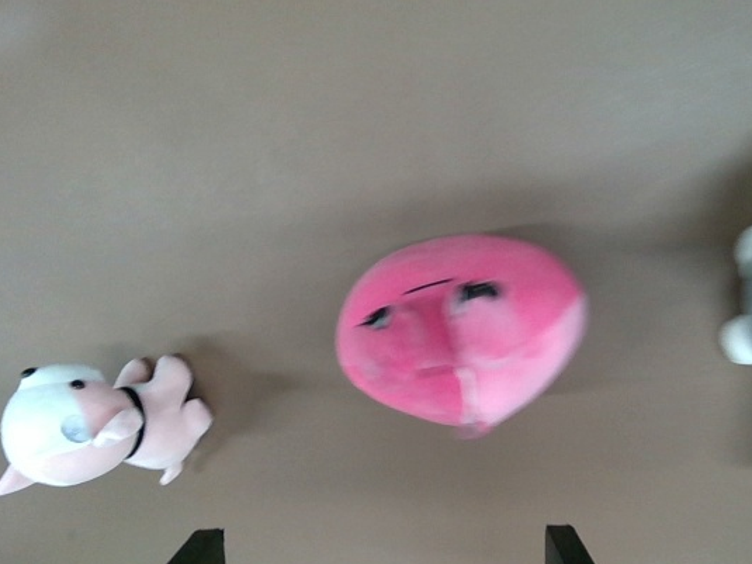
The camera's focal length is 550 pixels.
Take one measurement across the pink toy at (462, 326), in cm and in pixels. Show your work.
Actual size ≈ 16.5 cm
Opposite edges: (352, 290), (567, 361)
Size in the image = √((567 - 352)² + (361 - 290)²) = 226 px
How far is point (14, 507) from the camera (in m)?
0.762
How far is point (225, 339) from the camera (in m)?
0.575
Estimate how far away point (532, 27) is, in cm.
41.1
